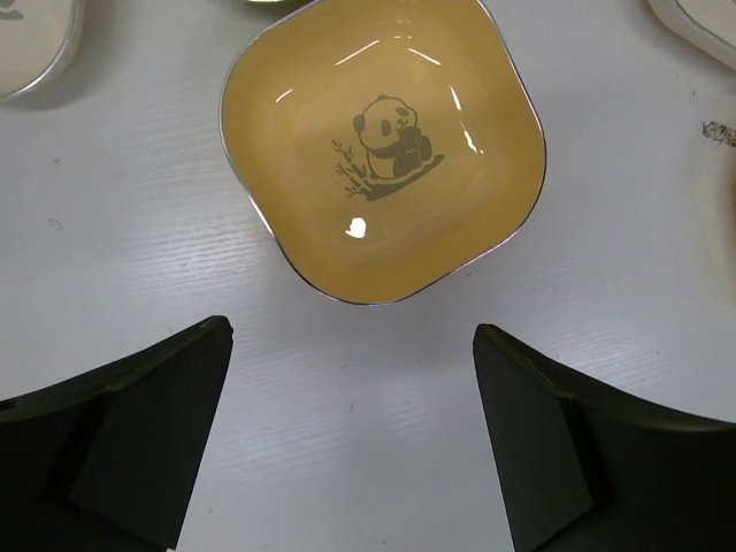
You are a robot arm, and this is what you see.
closer one? the spot at pixel [398, 158] / the spot at pixel [704, 521]
=> the spot at pixel [704, 521]
So is the yellow plate at [381, 150] further from the camera than 500 mm, would you say?
=> no
What depth does the camera see the spot at pixel [615, 33] at? A rough figure will do.
=> 252 mm
